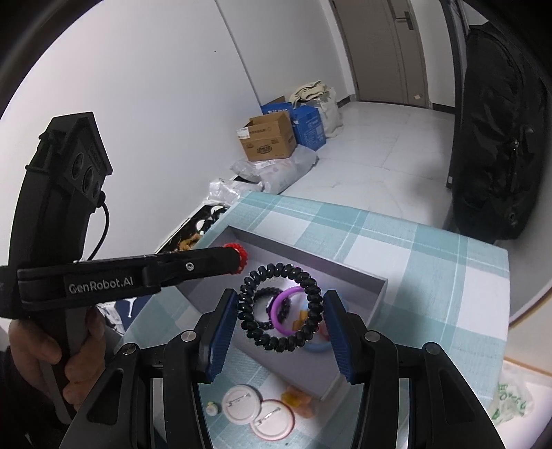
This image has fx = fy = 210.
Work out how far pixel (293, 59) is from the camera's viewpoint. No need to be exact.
That's 121 cm.

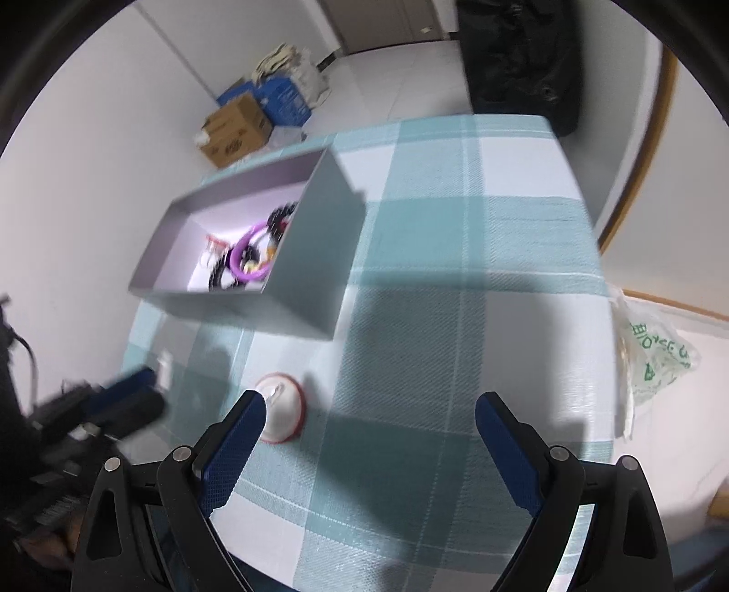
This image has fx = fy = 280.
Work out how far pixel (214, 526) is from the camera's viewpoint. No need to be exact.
That's 13 cm.

